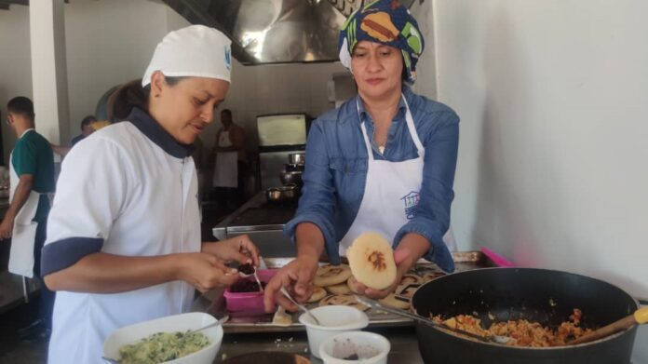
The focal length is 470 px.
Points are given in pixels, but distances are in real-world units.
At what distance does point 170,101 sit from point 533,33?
3.45 ft

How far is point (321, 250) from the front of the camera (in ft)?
4.70

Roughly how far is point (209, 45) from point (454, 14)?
1.41 m

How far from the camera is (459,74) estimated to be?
2252 mm

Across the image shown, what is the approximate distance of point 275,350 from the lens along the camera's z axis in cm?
110

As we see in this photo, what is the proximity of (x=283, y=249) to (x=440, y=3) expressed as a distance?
162 centimetres

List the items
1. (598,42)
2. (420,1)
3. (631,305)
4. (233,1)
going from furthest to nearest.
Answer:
(420,1), (233,1), (598,42), (631,305)

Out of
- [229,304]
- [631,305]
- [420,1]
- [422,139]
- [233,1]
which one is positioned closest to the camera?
[631,305]

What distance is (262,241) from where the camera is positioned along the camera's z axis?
2.64 metres

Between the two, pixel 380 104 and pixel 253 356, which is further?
pixel 380 104

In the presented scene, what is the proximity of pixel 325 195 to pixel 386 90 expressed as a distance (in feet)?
1.41

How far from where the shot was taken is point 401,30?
1.57 m

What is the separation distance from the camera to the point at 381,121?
1.74m

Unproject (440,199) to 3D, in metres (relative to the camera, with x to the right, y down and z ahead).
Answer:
(0.37, 0.06, 1.50)

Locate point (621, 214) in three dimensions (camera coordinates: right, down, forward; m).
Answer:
(0.61, 0.07, 0.96)

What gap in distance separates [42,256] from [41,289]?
3712 mm

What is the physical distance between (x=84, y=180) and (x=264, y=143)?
580 centimetres

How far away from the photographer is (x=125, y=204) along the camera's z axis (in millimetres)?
1229

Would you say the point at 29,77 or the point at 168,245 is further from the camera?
the point at 29,77

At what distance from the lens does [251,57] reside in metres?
3.32

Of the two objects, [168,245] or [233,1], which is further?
[233,1]

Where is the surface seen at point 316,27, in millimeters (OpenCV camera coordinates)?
(-58, -1131, 3434)

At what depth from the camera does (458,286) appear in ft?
3.54
